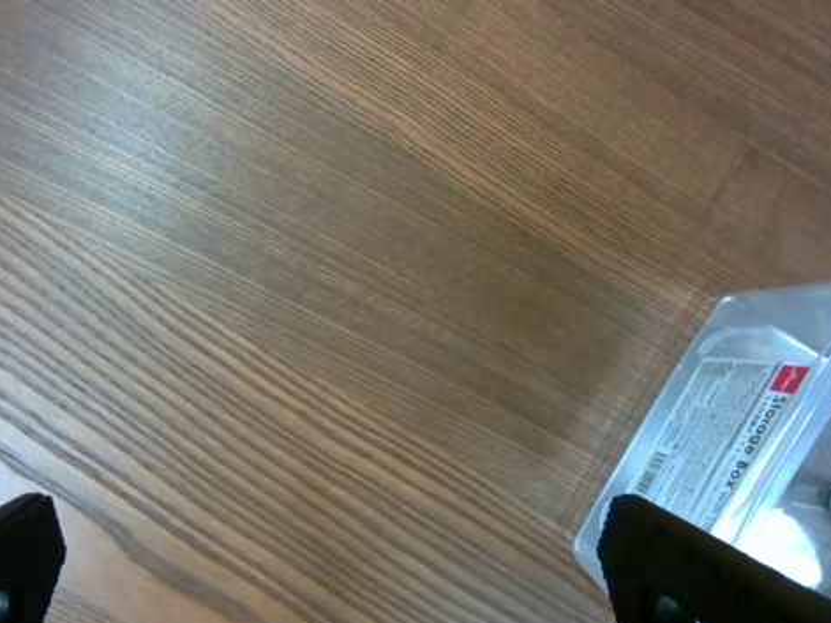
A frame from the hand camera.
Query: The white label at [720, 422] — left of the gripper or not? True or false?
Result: False.
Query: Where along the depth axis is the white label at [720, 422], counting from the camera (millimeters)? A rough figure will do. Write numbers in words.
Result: Two hundred forty-one millimetres.
